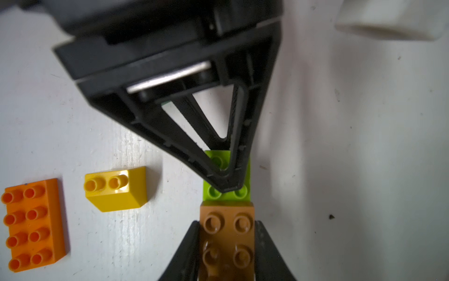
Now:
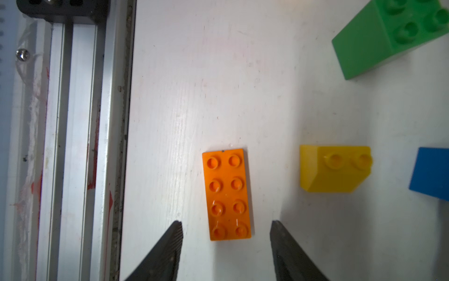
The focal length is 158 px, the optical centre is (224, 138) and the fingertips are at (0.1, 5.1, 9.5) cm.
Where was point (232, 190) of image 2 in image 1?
[29, 220]
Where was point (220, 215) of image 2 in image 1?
[16, 246]
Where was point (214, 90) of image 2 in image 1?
[27, 127]
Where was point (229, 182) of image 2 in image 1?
[25, 213]
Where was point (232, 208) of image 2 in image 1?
[29, 238]
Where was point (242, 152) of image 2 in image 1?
[48, 182]
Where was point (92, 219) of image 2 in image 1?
out of view
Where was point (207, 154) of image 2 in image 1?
[10, 189]
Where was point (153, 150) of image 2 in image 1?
out of view
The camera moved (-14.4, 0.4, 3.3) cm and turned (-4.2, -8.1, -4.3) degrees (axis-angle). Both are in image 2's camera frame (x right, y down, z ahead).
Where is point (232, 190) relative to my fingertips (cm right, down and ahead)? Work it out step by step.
In image 1: (29, 220)
Lens distortion: small
With the camera's turn undone = (29, 220) rotated by (4.2, 8.1, 4.3) degrees = (77, 184)
Shift in x = 77 − 232 = -155 px
Pixels from centre = 77 − 224 = -147 px
Depth = (focal length × move right − pixels from centre × move ahead) / shift = (158 × (-14.4) − (-147) × 3.3) / (-155) = (-2275.2 − (-485.1)) / (-155) = -1790.1 / (-155) = 11.5 cm
Right of the camera ≈ 0.6 cm
Down from the camera ≈ 3.5 cm
Offset = (right, down, depth) − fingertips = (0.6, 3.5, 11.5) − (0.1, 5.1, 9.5) = (0.5, -1.6, 2.0) cm
Would closing now pinch that exact spot? no
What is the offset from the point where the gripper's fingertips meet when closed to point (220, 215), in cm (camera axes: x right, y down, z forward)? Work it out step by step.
In image 1: (16, 246)
Lens distortion: small
With the camera's turn undone = (16, 246) rotated by (4.2, 8.1, 4.3) degrees = (68, 204)
Shift in x = 68 − 220 = -152 px
Pixels from centre = 68 − 224 = -156 px
Depth = (focal length × move right − pixels from centre × move ahead) / shift = (158 × (-14.4) − (-156) × 3.3) / (-152) = (-2275.2 − (-514.8)) / (-152) = -1760.4 / (-152) = 11.6 cm
Right of the camera ≈ -0.3 cm
Down from the camera ≈ 5.3 cm
Offset = (right, down, depth) − fingertips = (-0.3, 5.3, 11.6) − (0.1, 5.1, 9.5) = (-0.4, 0.2, 2.1) cm
Would closing now pinch that exact spot? no
